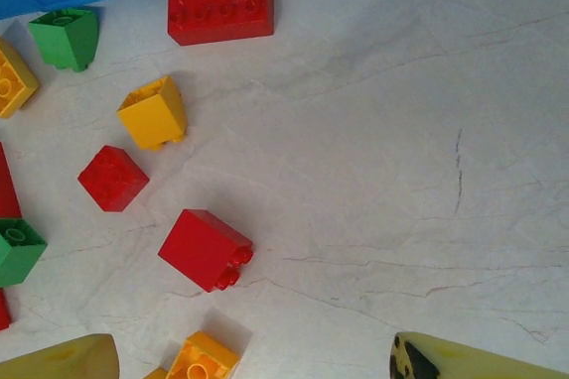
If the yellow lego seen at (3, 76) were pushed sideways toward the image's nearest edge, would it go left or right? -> left
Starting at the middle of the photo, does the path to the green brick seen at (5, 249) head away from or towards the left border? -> towards
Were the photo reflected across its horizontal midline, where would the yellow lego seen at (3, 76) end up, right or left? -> left
